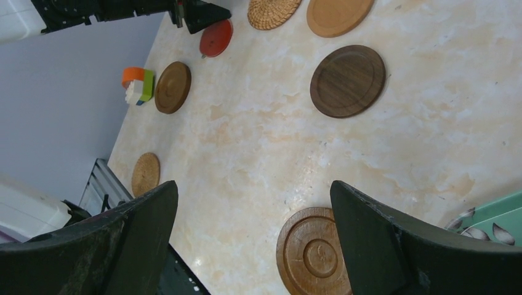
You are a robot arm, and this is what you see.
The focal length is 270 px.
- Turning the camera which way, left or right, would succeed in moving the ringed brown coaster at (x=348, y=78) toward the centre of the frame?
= right
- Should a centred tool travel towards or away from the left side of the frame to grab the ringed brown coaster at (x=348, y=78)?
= away from
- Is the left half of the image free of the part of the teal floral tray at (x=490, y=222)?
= yes
